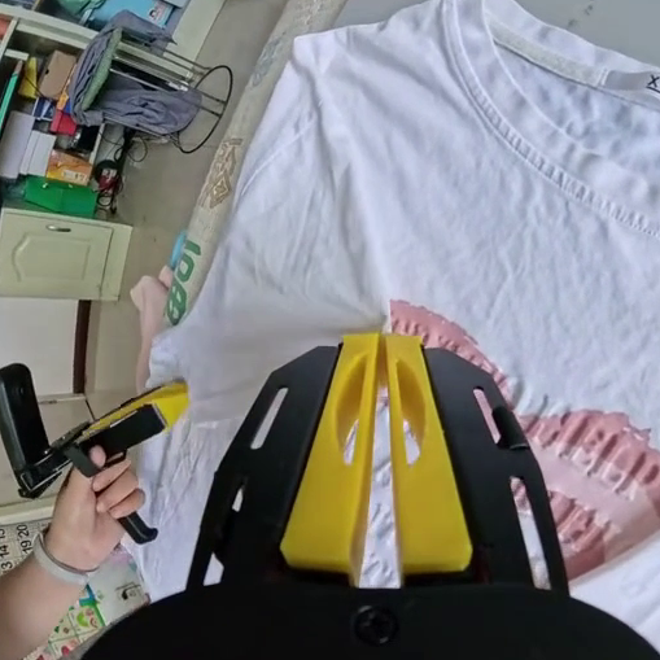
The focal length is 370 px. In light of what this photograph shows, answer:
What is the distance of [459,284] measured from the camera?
195 millimetres

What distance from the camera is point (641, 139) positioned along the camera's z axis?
128 mm

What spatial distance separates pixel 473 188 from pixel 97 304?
8.769 feet

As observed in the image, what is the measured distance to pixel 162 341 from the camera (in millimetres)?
381

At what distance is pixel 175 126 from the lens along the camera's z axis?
1.471 metres

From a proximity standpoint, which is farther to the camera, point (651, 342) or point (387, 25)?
point (387, 25)

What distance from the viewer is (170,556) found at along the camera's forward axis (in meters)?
0.425

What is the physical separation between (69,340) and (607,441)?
3.052 m

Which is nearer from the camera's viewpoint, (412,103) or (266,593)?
(266,593)

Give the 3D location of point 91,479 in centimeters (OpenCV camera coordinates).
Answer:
(-21.6, 12.7, 27.6)

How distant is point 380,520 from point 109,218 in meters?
2.543

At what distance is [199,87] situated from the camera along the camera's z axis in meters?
1.488

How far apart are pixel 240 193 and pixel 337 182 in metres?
0.108

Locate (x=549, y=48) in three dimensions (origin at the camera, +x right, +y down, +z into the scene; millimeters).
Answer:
(121, -169, 154)

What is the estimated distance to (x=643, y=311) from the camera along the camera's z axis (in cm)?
13.1

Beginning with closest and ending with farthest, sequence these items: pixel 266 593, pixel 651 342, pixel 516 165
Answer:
1. pixel 266 593
2. pixel 651 342
3. pixel 516 165

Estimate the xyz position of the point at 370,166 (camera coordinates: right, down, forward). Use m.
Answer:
(0.025, -0.111, 0.236)

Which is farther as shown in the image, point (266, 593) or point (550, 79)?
point (550, 79)

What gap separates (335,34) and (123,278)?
6.801 feet

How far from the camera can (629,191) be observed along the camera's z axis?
13.4cm

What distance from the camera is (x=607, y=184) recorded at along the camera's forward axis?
141 mm

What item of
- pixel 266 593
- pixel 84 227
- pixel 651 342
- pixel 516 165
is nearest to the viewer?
pixel 266 593

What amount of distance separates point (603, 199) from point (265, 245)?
0.244m
